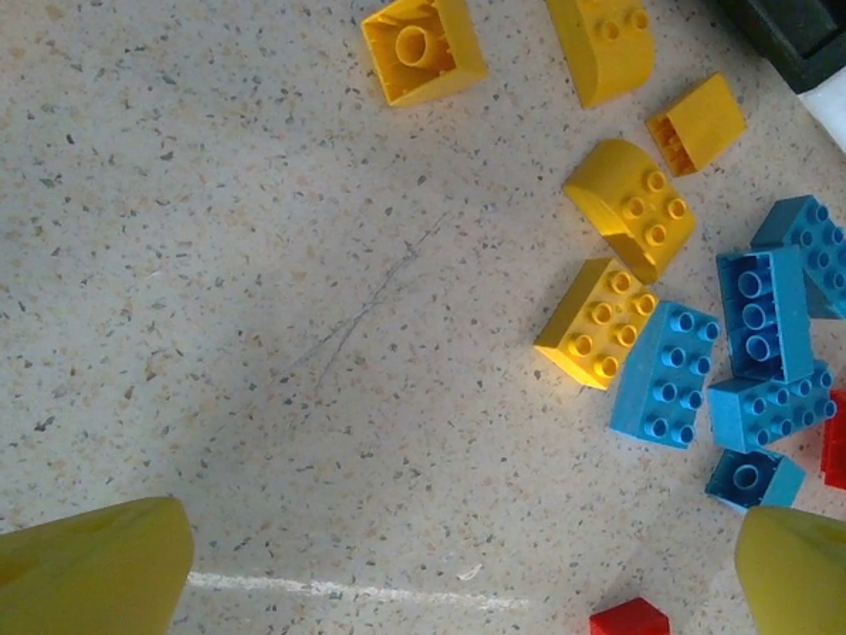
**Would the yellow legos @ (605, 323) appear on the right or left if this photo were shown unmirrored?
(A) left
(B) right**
(B) right

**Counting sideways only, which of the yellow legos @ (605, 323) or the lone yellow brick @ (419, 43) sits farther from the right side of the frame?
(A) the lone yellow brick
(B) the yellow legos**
(A) the lone yellow brick

